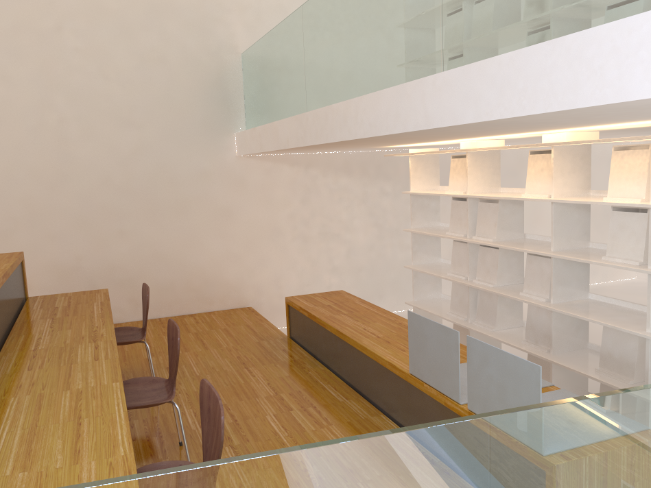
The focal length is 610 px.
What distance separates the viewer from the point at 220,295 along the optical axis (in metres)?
6.17

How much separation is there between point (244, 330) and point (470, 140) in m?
2.50

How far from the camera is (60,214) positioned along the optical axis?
18.2ft

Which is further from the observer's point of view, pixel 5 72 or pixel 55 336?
pixel 5 72

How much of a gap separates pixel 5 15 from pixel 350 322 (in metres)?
3.99

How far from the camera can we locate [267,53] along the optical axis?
5170 mm

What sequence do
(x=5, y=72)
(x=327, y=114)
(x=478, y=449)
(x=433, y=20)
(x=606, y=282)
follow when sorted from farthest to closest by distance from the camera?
(x=606, y=282) → (x=5, y=72) → (x=327, y=114) → (x=433, y=20) → (x=478, y=449)

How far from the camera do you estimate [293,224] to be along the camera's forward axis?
637 centimetres

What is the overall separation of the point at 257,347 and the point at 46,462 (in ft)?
10.3

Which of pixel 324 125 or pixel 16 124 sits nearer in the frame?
pixel 324 125

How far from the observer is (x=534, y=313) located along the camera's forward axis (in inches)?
159

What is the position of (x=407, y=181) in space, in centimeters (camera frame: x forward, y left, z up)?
(680, -92, 70)

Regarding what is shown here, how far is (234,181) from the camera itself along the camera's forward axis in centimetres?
610

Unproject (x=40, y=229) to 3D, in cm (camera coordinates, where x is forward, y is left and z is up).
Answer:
(551, 259, 13)

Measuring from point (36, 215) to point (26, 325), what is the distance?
2425 mm

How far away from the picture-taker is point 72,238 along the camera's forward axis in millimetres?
5614

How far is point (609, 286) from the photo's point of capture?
7780 millimetres

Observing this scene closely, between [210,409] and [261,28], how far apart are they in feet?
15.9

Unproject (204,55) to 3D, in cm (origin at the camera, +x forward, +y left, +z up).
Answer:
(587, 117, 182)

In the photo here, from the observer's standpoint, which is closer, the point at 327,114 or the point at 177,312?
the point at 327,114

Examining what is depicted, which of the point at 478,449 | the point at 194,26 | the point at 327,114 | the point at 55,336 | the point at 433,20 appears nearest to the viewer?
the point at 478,449

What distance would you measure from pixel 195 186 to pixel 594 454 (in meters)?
4.90

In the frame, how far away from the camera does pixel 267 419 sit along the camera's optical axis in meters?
3.45
